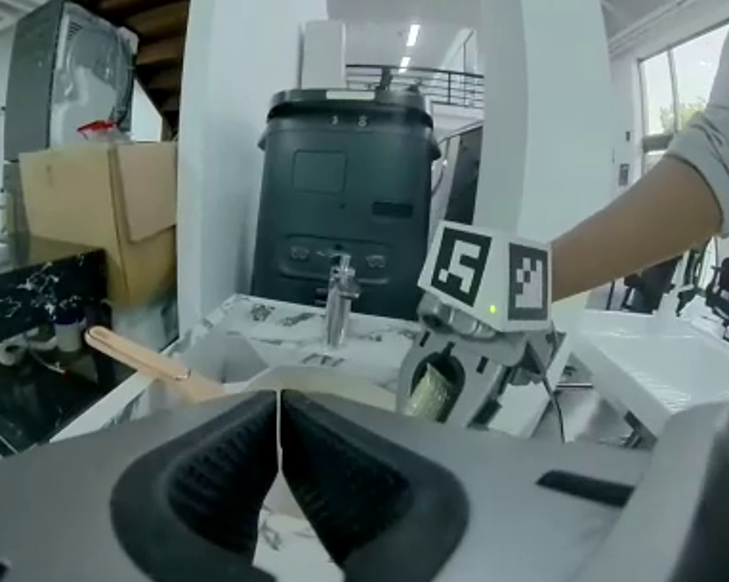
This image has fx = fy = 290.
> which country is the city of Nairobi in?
Nairobi is in Kenya.
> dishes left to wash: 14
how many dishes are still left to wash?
There are 14 dishes left to wash.
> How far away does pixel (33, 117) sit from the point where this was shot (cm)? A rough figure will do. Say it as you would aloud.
sixty-three centimetres
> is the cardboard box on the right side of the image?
No, it's on the left.
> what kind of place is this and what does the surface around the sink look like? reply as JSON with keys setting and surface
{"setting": "indoor room with a sink", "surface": "white marble-patterned countertop"}
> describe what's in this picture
A wrist or gripper camera view of a marble-patterned sink with a faucet, a wooden-looking handle on the left, a large dark bin behind, and a person's arm with a second gripper carrying black-and-white markers on the right.
